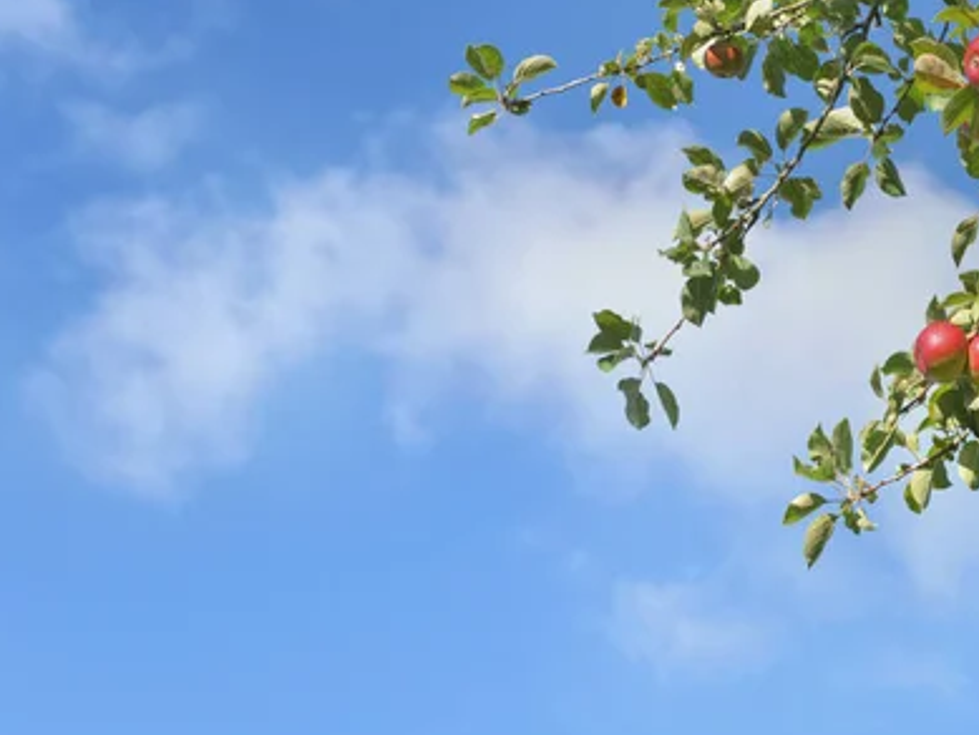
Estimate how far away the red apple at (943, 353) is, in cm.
311.7
